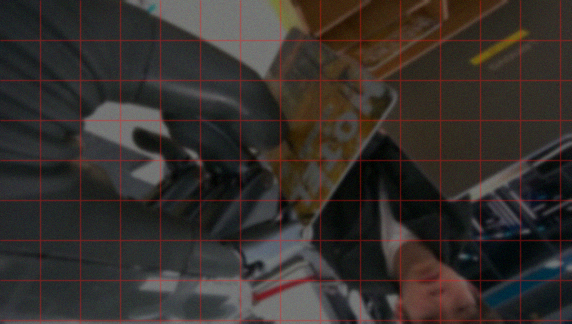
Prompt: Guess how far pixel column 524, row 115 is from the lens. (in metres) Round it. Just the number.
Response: 0.32

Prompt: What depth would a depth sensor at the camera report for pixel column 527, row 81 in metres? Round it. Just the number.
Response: 0.34

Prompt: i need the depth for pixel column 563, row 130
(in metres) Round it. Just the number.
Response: 0.29

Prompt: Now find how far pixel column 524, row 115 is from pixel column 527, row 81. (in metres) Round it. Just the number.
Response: 0.05

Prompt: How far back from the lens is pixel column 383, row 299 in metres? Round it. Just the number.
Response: 1.85

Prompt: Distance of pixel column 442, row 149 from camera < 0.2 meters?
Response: no

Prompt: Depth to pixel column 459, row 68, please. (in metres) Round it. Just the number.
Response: 0.38

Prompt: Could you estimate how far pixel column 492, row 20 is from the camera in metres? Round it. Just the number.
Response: 0.40

